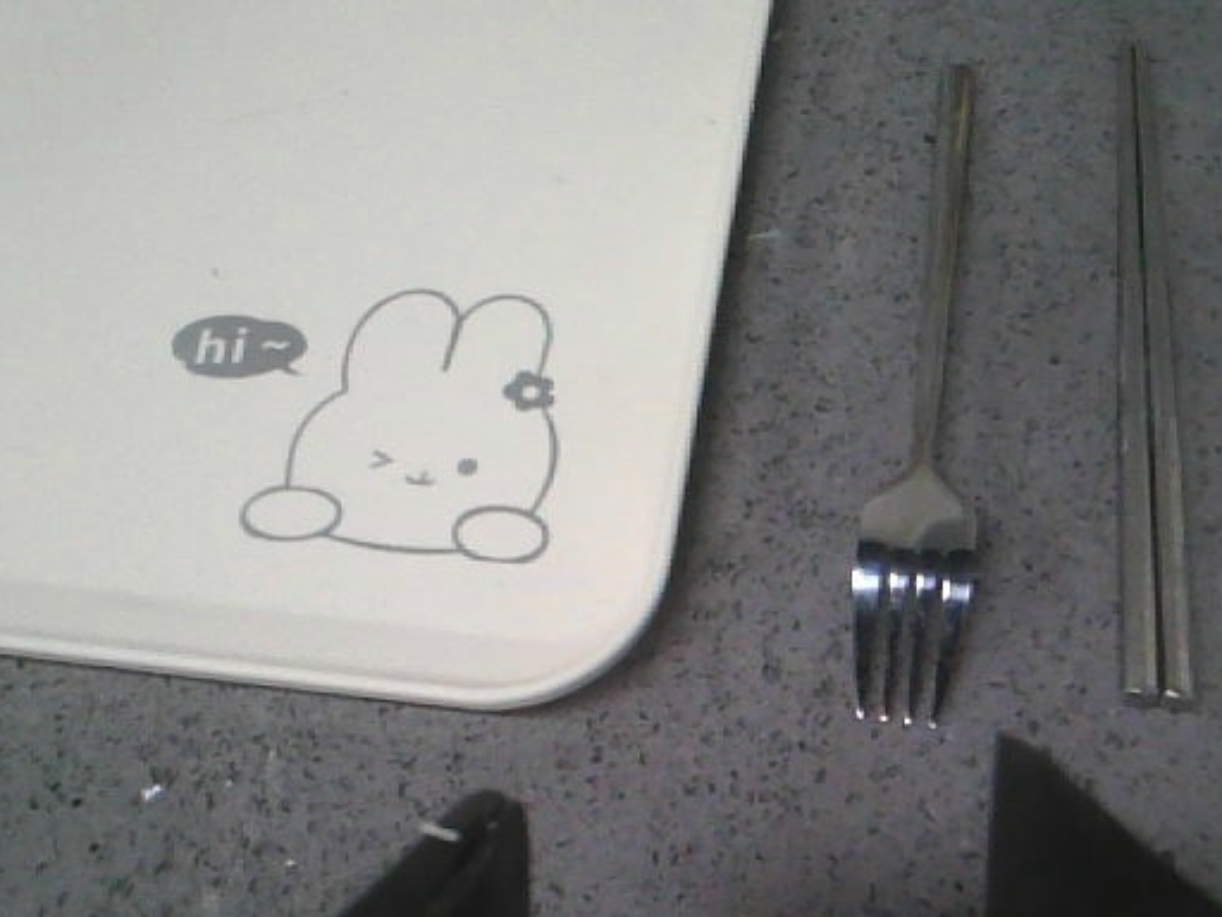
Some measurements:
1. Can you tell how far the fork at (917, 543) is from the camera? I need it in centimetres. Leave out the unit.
24.1
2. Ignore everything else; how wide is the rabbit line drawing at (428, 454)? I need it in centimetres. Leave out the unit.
5.8
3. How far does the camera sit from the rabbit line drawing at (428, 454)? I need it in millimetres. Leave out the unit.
265
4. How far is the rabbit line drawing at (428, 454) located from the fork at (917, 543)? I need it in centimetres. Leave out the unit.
11.1
